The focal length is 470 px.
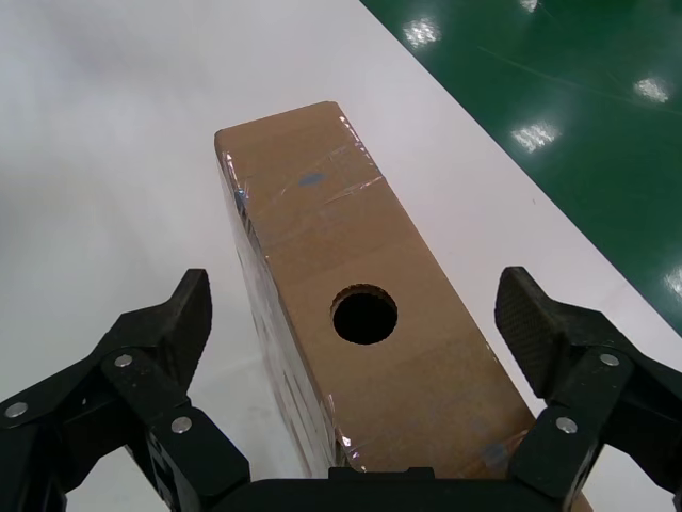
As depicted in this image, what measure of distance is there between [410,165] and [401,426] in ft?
1.188

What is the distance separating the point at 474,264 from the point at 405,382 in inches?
11.47

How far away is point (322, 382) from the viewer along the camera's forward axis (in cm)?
12.6

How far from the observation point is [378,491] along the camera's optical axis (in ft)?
0.226

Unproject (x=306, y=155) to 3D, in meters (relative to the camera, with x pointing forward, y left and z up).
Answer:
(0.164, 0.012, 0.035)

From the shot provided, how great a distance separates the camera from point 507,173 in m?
0.450

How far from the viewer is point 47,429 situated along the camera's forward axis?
0.085m

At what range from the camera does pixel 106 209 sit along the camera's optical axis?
0.428 meters

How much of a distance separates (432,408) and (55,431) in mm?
88

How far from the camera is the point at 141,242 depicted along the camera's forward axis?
41.0 centimetres

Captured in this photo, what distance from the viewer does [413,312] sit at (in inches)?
5.39

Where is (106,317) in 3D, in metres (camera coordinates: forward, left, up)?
(0.375, 0.194, -0.050)

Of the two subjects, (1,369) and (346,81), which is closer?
(1,369)

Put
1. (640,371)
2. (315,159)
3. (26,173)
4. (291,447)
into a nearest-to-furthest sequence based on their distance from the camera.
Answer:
(640,371) → (315,159) → (291,447) → (26,173)

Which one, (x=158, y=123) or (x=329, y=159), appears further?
(x=158, y=123)

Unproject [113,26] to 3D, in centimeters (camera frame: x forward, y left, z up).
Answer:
(55.9, 27.9, 28.1)

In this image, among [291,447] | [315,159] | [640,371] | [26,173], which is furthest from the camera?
[26,173]

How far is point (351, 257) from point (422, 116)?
381mm

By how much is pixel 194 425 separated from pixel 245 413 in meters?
0.273

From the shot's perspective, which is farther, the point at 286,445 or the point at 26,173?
the point at 26,173

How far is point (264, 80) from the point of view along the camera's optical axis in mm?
513

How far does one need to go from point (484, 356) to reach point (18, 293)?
405mm

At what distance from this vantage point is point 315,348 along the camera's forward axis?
0.130 meters
